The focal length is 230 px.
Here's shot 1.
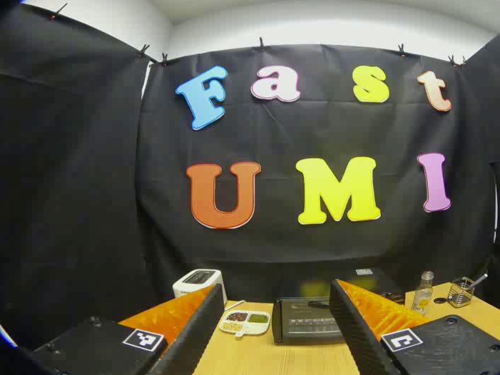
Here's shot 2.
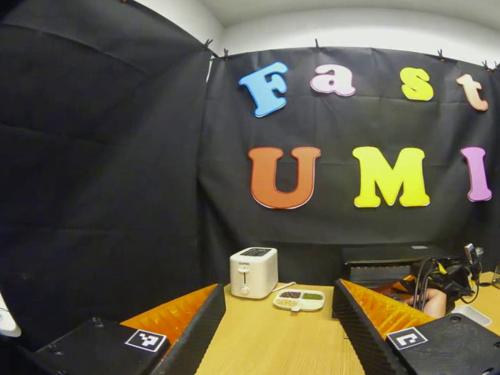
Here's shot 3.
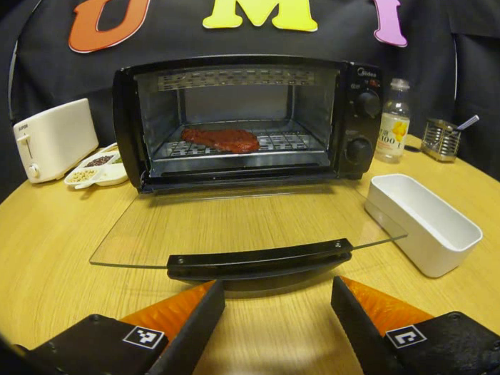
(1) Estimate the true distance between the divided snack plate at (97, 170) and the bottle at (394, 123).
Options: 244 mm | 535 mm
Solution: 535 mm
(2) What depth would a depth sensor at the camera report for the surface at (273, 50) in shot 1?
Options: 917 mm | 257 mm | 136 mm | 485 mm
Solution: 917 mm
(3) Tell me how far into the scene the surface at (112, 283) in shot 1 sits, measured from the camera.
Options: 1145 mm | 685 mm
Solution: 685 mm
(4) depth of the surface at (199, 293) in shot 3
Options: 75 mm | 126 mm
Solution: 126 mm
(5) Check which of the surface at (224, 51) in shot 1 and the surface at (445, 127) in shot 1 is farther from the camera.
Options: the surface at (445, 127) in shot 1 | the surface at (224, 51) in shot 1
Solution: the surface at (224, 51) in shot 1
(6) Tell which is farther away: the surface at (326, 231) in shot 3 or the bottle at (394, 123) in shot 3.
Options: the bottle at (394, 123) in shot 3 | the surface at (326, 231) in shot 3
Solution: the bottle at (394, 123) in shot 3
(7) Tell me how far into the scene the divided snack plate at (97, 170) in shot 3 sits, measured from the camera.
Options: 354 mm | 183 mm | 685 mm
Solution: 354 mm
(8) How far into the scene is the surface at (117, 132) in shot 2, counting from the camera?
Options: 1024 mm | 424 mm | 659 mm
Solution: 659 mm
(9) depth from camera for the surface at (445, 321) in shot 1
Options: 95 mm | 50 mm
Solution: 50 mm
